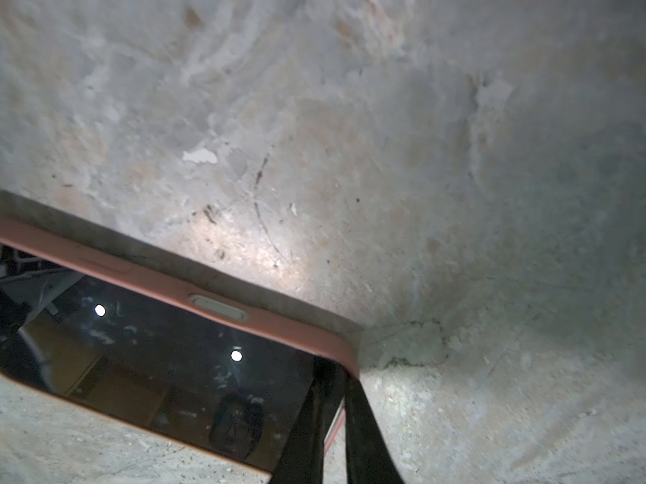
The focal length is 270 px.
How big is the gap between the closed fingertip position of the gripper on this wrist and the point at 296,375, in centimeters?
1.7

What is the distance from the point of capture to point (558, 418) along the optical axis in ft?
0.316

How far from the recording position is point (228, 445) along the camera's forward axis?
123mm

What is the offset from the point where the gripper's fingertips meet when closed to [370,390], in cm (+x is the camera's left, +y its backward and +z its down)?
(-1.6, -1.1, 0.5)

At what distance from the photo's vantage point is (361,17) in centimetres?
6.4

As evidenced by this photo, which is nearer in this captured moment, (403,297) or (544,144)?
(544,144)

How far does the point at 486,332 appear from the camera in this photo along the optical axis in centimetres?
8.9

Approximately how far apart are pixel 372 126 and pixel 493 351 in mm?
80

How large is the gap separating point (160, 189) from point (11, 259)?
0.211 ft

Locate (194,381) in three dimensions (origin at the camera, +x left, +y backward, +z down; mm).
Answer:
(53, -116, 55)

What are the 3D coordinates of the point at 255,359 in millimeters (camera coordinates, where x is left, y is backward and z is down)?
(26, -108, 43)

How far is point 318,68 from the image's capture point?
70mm

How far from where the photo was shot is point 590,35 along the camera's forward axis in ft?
0.190

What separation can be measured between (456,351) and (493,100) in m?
0.074

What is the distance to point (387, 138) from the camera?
2.87 inches

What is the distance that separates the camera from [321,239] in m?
0.087

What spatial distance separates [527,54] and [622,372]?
0.321 ft

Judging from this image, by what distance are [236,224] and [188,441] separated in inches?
3.93

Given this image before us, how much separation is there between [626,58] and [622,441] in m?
0.119

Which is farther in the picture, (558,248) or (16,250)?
(16,250)

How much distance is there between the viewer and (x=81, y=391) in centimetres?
12.3

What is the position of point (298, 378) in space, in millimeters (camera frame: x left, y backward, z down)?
(9, -107, 50)

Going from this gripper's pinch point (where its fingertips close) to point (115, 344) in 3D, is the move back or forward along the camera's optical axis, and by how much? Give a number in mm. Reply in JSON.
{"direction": "forward", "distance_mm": 20}

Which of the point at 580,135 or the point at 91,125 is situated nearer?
the point at 580,135

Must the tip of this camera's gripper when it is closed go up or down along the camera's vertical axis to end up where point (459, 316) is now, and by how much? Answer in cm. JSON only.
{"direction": "up", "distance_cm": 2.6}
